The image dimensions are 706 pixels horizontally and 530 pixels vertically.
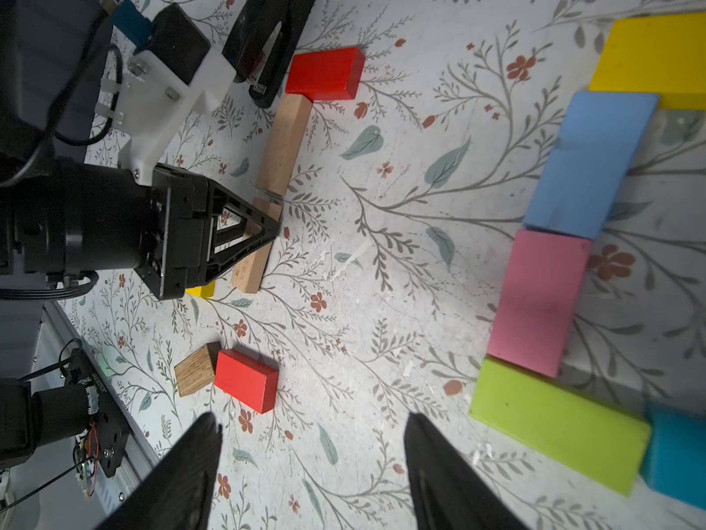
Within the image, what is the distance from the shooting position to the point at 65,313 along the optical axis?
455 mm

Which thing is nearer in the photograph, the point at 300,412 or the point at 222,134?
the point at 300,412

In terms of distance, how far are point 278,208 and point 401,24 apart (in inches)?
5.99

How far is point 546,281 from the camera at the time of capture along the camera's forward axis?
0.502 ft

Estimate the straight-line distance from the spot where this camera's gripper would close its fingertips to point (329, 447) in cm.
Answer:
13.9

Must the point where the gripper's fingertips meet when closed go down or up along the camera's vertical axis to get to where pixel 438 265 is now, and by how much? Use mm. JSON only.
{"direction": "up", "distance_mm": 49}

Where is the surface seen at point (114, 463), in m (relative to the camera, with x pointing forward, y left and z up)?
(0.331, 0.293, -0.227)

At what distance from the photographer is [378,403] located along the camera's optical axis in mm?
200

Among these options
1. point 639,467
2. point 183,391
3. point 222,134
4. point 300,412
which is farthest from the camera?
point 222,134

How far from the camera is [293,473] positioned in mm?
226

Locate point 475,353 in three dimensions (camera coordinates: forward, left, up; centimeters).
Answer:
(17.8, -6.7, -4.6)

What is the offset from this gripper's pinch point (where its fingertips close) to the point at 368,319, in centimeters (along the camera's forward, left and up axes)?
(11.2, -2.2, 1.4)

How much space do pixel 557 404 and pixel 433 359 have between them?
0.06 metres

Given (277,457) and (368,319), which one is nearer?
(368,319)

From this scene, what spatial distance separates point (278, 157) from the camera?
0.24 m

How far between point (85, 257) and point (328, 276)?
147 millimetres

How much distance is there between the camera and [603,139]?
14.8 centimetres

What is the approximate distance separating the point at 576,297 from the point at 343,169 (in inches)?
6.10

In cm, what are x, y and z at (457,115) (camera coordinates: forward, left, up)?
(19.1, -6.3, 8.6)

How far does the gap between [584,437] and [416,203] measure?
134mm

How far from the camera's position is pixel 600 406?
14.3 centimetres

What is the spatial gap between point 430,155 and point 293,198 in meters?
0.11

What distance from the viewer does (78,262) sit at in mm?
126

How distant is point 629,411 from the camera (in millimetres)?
145

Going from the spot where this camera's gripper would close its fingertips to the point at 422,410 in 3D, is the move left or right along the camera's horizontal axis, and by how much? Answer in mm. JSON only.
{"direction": "right", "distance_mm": 53}

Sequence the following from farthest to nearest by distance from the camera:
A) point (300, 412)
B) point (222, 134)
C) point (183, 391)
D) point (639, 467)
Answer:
point (222, 134)
point (183, 391)
point (300, 412)
point (639, 467)

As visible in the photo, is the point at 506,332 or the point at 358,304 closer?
the point at 506,332
